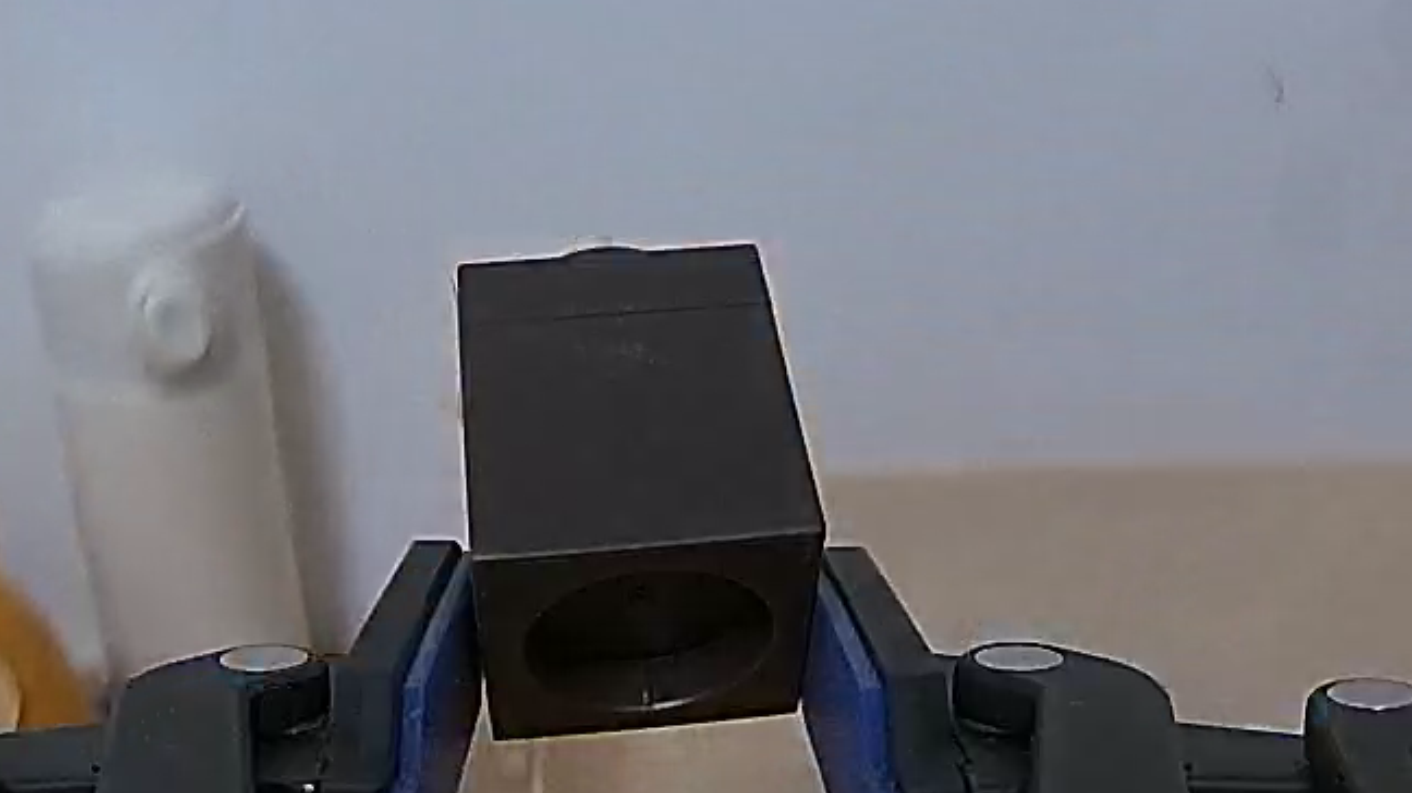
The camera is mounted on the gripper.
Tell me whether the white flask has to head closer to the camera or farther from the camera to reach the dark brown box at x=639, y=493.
closer
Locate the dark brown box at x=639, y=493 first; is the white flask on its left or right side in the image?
left
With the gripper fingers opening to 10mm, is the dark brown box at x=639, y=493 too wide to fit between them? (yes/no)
Yes
